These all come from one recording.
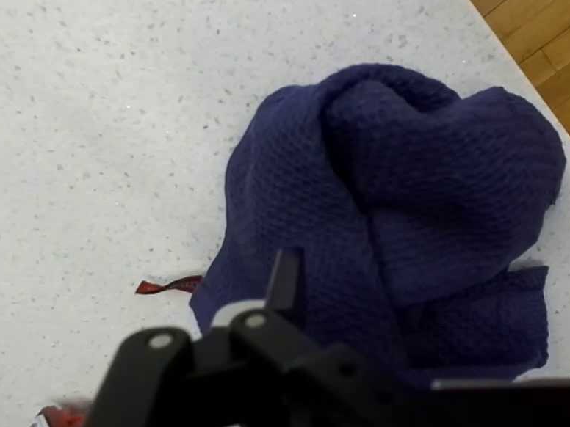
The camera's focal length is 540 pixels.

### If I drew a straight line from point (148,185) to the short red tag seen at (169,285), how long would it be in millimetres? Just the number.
60

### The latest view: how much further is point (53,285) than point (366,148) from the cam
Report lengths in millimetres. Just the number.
138

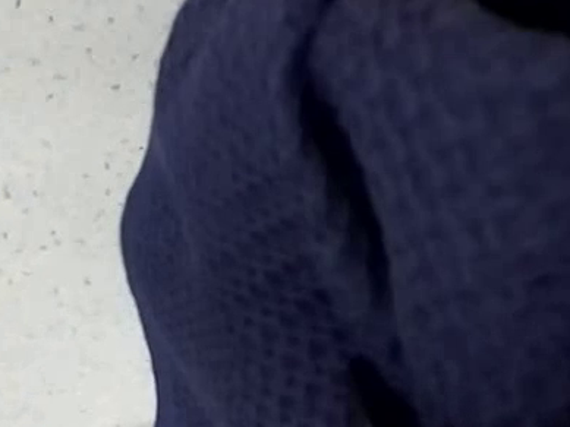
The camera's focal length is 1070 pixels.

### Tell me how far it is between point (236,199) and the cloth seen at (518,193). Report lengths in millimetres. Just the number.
47

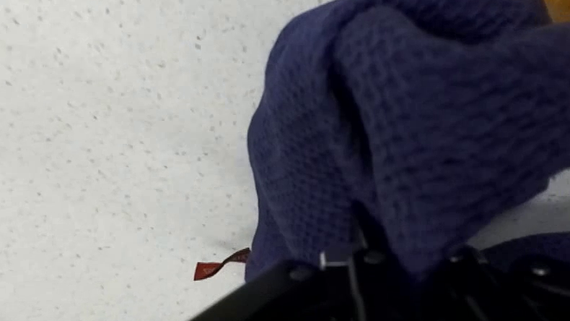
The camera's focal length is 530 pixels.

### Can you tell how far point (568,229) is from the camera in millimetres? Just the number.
269

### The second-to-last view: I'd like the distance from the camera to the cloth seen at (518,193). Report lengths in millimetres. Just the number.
114

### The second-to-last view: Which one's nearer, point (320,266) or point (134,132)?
point (320,266)

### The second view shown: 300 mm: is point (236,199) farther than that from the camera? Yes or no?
No.

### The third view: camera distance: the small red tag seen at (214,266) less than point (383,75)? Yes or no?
No.

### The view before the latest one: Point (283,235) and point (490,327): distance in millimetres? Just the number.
39

